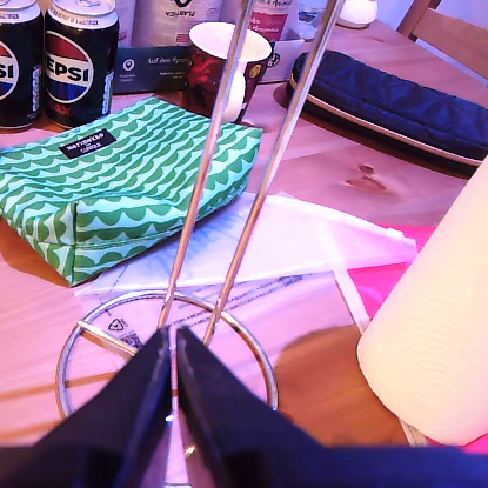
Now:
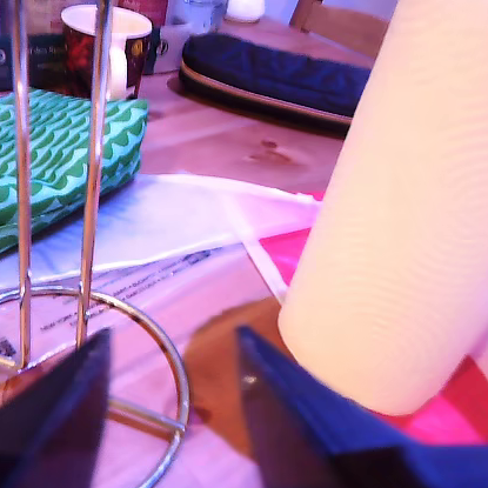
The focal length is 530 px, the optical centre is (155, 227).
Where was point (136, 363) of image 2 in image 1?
[234, 368]
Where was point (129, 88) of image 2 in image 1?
[243, 105]
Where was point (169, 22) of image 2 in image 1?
[284, 37]
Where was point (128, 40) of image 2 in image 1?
[248, 64]
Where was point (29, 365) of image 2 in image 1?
hidden
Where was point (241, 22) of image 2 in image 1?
[351, 27]
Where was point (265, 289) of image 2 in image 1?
[348, 317]
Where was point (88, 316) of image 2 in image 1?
[202, 323]
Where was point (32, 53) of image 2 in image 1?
[157, 63]
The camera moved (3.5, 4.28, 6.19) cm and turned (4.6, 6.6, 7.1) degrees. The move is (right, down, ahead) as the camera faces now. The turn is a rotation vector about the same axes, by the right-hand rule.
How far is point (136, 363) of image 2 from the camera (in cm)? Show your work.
Match in image 1: (234, 368)
Lens distortion: small
Without the rotation = (234, 368) rotated by (-4.6, -6.6, -7.1) degrees = (193, 405)
Parallax in x = 193 - 136 = 57 px
Pixels from centre = 193 - 155 = 38 px
Depth = (focal length × move right - pixels from centre × move ahead) / parallax = (530 × 3.5 - 38 × 6.19) / 57 = (1855 - 235.22) / 57 = 1619.78 / 57 = 28.4 cm
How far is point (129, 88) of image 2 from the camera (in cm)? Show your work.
Match in image 1: (243, 105)
Lens distortion: small
Without the rotation = (243, 105) rotated by (-4.6, -6.6, -7.1) degrees = (168, 144)
Parallax in y = 144 - 88 = 56 px
Pixels from centre = 144 - 227 = -83 px
Depth = (focal length × move down - pixels from centre × move ahead) / parallax = (530 × 4.28 - (-83) × 6.19) / 56 = (2268.4 - (-513.77)) / 56 = 2782.17 / 56 = 49.7 cm
